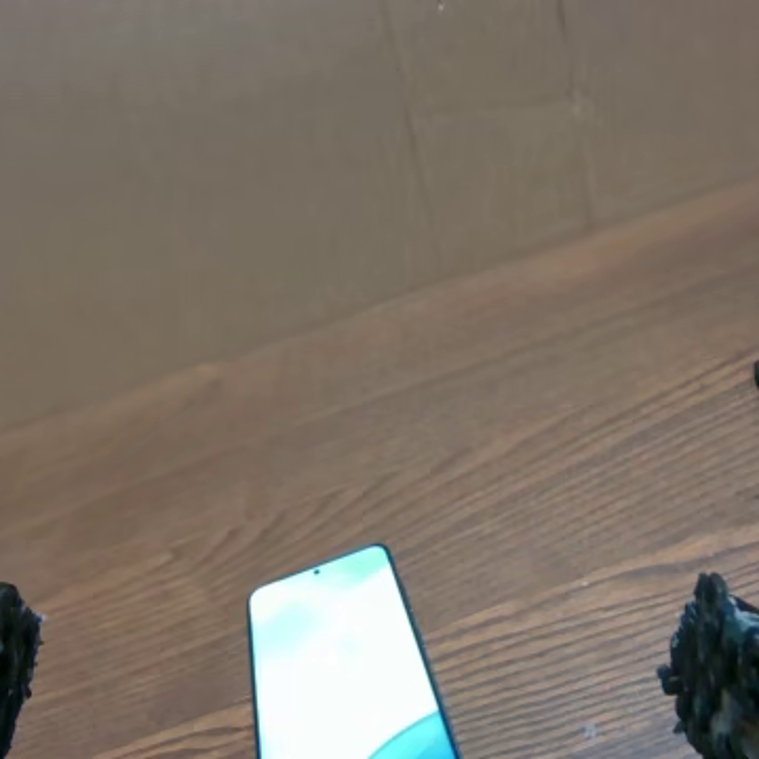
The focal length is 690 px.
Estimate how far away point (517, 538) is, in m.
0.34
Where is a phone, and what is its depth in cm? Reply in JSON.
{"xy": [346, 688], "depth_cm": 28.1}
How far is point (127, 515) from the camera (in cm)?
45.1
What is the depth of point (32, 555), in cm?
44.4
